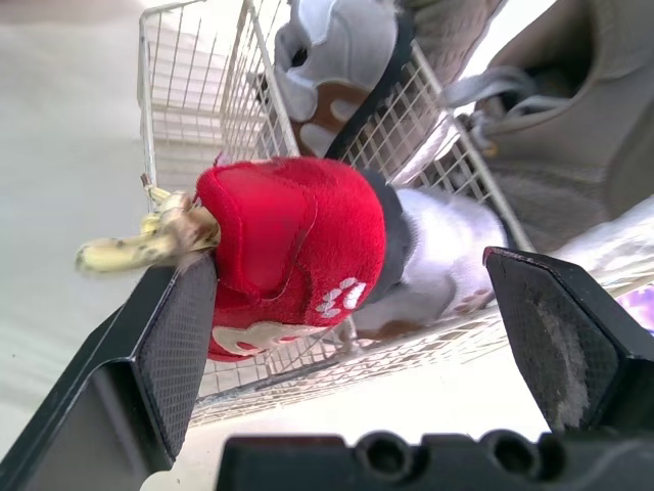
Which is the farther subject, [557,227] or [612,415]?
[557,227]

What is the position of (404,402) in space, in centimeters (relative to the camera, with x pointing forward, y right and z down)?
(29.6, 5.9, 12.1)

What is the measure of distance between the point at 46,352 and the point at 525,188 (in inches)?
10.89

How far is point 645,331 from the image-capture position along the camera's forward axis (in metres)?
0.062

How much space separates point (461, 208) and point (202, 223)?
0.098 m

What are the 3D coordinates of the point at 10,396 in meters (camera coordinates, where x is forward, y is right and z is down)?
(0.219, -0.179, 0.087)

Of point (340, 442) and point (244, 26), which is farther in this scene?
point (244, 26)

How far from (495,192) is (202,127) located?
279 mm

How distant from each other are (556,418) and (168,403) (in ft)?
0.233

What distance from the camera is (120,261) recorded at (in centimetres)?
7.5

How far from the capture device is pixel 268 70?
0.227 meters

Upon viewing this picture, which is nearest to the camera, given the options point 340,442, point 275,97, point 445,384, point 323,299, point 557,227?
point 340,442

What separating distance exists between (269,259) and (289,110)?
0.479ft

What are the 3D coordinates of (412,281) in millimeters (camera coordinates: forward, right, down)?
(135, 29, 13)

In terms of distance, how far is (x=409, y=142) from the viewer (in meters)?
0.240

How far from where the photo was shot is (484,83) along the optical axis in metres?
0.156

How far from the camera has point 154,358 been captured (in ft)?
0.209

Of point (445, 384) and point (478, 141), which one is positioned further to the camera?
point (445, 384)

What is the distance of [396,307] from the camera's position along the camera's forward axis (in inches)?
5.56

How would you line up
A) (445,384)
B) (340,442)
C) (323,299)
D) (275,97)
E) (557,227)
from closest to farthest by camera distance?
1. (340,442)
2. (323,299)
3. (557,227)
4. (275,97)
5. (445,384)

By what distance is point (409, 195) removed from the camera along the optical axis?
140 mm

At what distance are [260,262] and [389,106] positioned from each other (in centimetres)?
17.1

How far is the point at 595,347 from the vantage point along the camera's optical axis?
0.064 m
